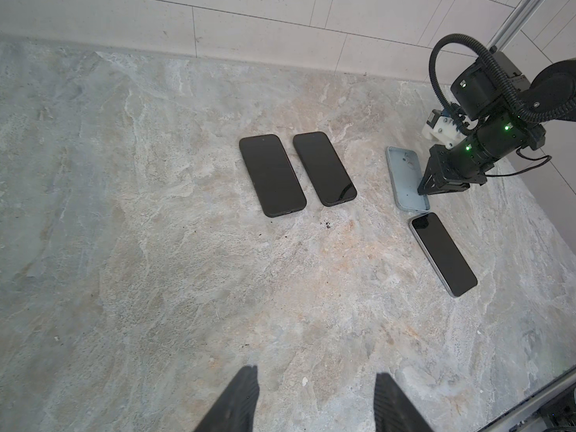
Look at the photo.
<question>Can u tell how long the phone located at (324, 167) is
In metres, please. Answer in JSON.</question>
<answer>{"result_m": 0.149}</answer>
